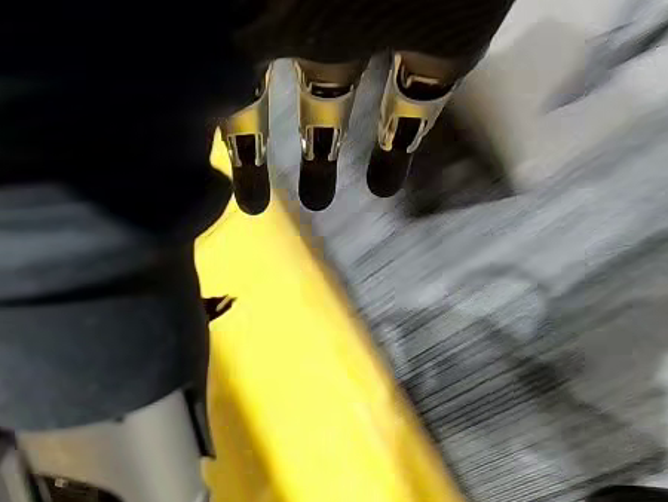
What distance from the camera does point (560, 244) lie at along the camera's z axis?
0.527m

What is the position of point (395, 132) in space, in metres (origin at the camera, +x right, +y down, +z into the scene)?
(0.017, -0.034, 0.135)

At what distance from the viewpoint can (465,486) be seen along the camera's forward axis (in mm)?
561

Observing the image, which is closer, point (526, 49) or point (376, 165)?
point (376, 165)

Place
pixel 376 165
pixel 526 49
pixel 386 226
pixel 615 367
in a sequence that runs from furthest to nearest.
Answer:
pixel 386 226 > pixel 615 367 > pixel 526 49 > pixel 376 165

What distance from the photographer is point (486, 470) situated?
553mm

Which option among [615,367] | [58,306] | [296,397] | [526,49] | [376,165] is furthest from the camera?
[615,367]

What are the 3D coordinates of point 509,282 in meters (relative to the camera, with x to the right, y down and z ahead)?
(0.205, 0.038, 0.553)

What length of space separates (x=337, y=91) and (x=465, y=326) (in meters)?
0.498

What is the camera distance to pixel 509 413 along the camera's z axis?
548 millimetres

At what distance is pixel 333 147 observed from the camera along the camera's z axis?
0.151 metres

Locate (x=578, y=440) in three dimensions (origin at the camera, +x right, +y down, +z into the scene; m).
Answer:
(0.267, 0.210, 0.516)

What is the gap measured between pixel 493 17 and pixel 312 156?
8.7 cm

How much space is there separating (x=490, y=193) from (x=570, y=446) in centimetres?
30.1

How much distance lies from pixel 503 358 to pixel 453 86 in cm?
50.1

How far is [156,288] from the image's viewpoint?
0.062 meters

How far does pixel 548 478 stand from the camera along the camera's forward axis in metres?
0.526

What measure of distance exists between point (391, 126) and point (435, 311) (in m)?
0.483

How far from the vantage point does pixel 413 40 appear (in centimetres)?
7.0

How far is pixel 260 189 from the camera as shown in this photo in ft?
0.515

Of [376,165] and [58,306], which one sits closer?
[58,306]

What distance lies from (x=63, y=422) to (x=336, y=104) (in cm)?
10.2

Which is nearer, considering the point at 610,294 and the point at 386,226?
the point at 610,294
